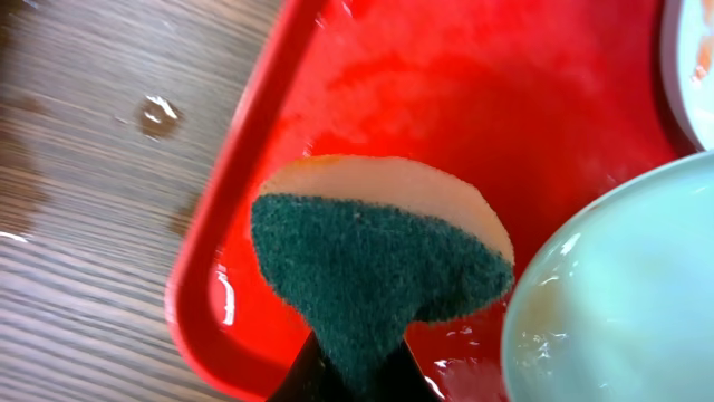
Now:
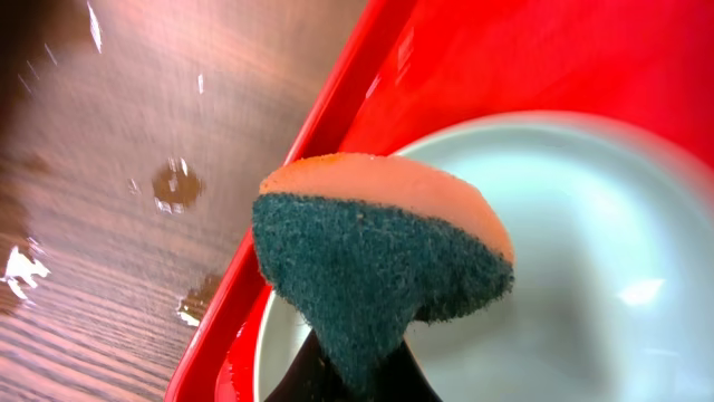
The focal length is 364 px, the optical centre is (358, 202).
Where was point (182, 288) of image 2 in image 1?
[171, 206]
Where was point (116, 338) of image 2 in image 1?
[118, 254]
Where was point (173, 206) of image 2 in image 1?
[157, 134]
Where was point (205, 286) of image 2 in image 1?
[191, 203]
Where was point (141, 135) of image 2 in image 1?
[122, 74]
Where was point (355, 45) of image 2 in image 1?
out of view
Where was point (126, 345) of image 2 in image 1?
[128, 259]
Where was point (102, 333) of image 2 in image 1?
[105, 250]
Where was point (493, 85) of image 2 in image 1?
[424, 15]
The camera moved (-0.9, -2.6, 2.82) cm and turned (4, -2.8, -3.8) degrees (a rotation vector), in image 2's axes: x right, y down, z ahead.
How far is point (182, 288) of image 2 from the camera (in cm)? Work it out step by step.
Match in image 1: (171, 206)
Lens distortion: small
Corrected for the turn = (171, 206) rotated by (-4, 2.8, 3.8) degrees = (192, 219)
Parallax in y = 219 - 288 = -69 px
Pixels from centre = 219 - 202 = 17 px
Depth = (focal length · move down - pixels from centre · move ahead) / parallax = (364 · (-2.6) - 17 · 2.82) / (-69) = (-946.4 - 47.94) / (-69) = -994.34 / (-69) = 14.4 cm
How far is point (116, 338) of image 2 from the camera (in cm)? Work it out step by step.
Match in image 1: (118, 254)
Lens distortion: small
Corrected for the turn = (118, 254) rotated by (-4, 2.8, 3.8) degrees = (137, 263)
Parallax in y = 263 - 338 = -75 px
Pixels from centre = 263 - 202 = 61 px
Depth = (focal length · move down - pixels from centre · move ahead) / parallax = (364 · (-2.6) - 61 · 2.82) / (-75) = (-946.4 - 172.02) / (-75) = -1118.42 / (-75) = 14.9 cm
